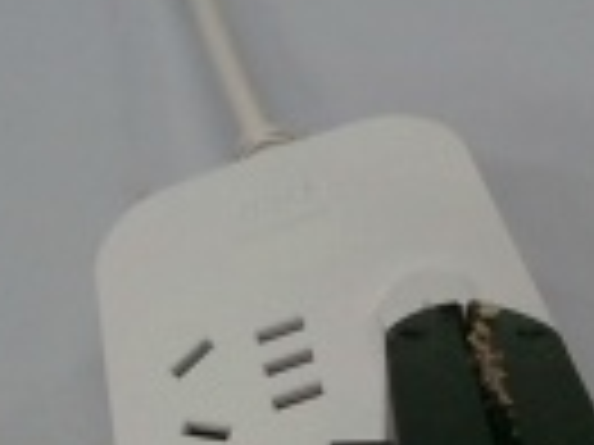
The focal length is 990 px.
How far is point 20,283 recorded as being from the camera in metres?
0.226

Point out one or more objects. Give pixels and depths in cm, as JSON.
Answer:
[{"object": "strip", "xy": [278, 401], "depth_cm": 14.6}]

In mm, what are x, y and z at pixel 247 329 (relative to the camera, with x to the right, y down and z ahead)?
(-8, 17, 157)

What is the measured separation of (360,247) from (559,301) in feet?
0.154

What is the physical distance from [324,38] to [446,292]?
123mm

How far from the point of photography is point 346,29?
0.847 ft

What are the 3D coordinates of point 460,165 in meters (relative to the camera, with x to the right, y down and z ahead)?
(0.028, -0.009, 0.168)

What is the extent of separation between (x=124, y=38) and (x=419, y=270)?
15.3 cm

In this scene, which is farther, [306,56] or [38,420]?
[306,56]

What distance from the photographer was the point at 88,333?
21.0cm

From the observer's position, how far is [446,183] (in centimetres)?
16.6

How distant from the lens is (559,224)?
0.648ft

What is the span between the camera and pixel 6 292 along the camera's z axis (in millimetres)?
225

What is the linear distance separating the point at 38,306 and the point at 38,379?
20 millimetres

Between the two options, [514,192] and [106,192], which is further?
[106,192]

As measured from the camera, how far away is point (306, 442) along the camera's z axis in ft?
0.459

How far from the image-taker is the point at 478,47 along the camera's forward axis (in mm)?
241
